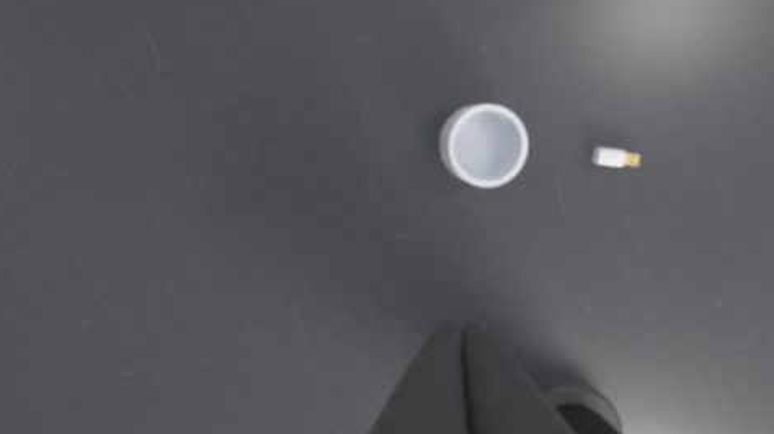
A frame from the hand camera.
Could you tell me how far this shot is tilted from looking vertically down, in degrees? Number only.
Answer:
12
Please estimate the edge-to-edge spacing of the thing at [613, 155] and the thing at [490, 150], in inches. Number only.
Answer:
2.4
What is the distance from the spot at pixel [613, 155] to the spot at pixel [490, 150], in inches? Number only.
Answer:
3.5
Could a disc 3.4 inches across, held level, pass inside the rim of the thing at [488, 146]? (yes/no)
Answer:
No.
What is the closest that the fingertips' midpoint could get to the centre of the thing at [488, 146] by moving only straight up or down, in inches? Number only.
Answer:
4.0
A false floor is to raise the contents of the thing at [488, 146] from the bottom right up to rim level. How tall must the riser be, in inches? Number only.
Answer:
0.8
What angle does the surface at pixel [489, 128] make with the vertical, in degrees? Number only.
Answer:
90
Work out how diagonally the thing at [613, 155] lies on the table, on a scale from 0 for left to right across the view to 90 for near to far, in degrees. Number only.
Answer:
7
